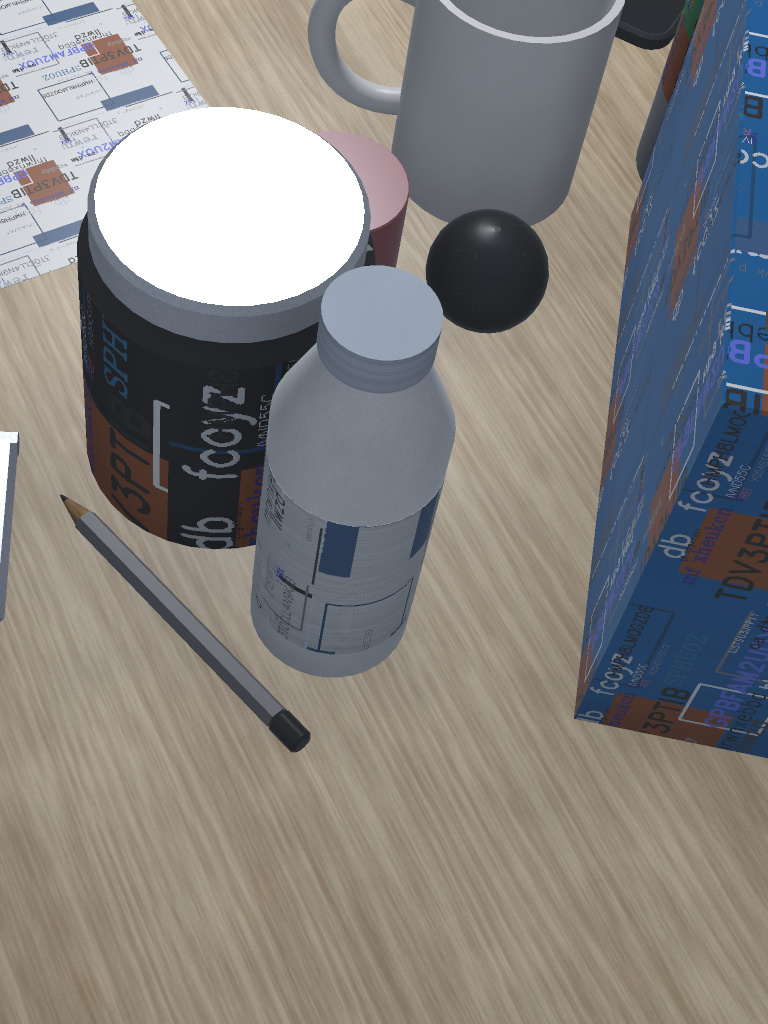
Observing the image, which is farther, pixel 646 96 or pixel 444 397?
pixel 646 96

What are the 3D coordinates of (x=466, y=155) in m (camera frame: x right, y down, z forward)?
(0.029, -0.126, 0.596)

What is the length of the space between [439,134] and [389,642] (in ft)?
0.632

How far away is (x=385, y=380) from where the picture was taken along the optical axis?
40.9 centimetres

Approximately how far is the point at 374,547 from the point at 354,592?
0.077 ft

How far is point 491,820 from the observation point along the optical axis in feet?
1.628

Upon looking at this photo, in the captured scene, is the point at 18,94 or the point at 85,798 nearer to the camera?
the point at 85,798

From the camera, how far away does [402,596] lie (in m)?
0.491

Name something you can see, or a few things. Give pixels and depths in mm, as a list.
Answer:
- jar (205, 307): 440 mm
- pencil (190, 628): 511 mm

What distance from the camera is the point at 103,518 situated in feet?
1.765

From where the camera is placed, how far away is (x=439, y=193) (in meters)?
0.617

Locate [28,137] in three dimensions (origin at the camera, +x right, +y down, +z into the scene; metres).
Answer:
(-0.132, -0.139, 0.625)

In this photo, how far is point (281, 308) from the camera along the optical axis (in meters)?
0.443

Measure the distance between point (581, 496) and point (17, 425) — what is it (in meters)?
0.188

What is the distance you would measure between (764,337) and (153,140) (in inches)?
7.12

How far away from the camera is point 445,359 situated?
0.590m

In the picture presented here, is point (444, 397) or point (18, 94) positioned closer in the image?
point (444, 397)

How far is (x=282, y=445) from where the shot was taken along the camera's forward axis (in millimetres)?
437
